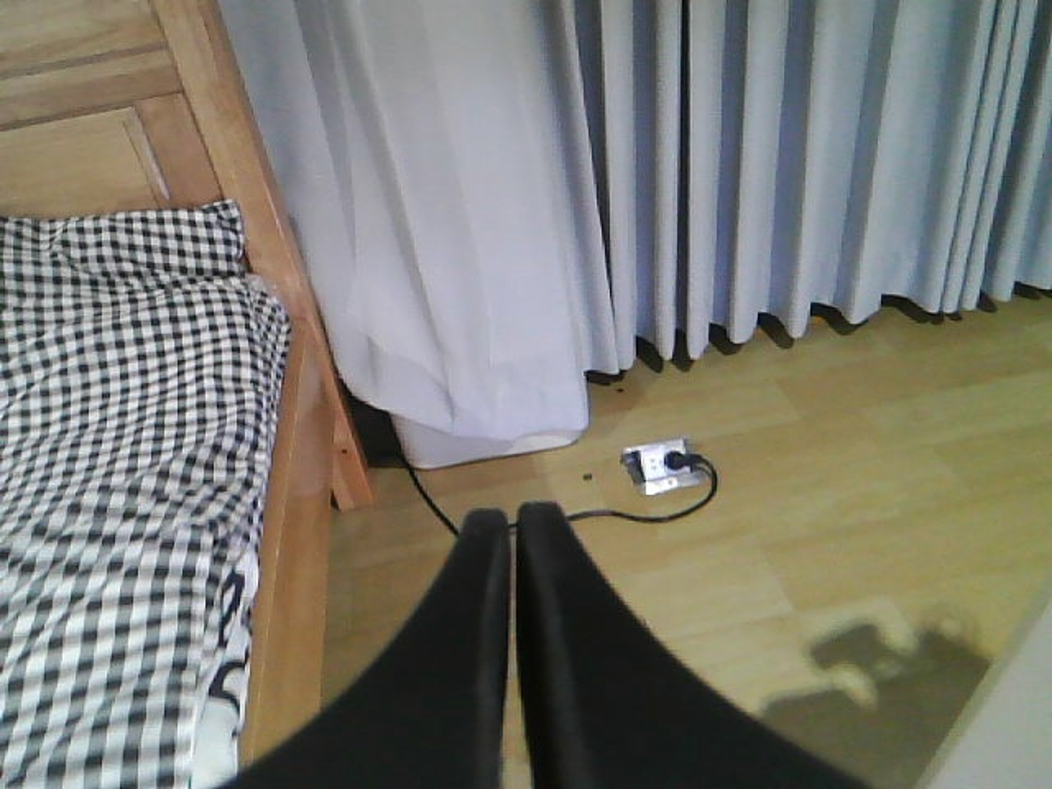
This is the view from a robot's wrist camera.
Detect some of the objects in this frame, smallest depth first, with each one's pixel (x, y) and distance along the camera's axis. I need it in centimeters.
1. black and white checkered bedding: [142, 364], 92.7 cm
2. wooden bed: [107, 106], 103.2 cm
3. white curtain: [492, 204], 125.7 cm

